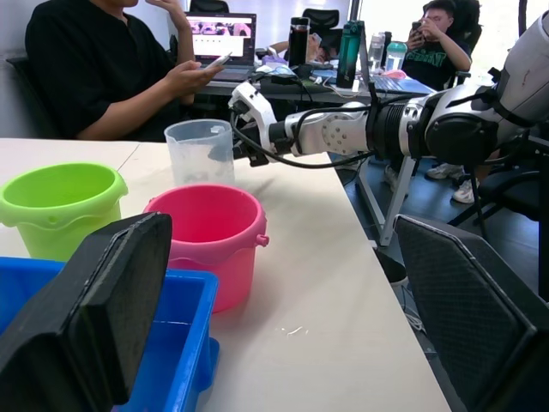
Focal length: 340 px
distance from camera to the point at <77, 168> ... 41.0 cm
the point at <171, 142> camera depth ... 47.6 cm
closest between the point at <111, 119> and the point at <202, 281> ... The point at <202, 281>
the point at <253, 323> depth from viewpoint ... 32.5 cm
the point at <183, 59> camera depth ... 109.9 cm
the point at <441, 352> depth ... 7.8 cm
